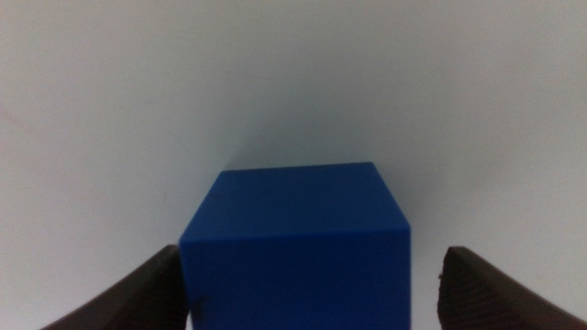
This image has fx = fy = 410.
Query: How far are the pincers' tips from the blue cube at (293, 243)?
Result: It's 31 mm.
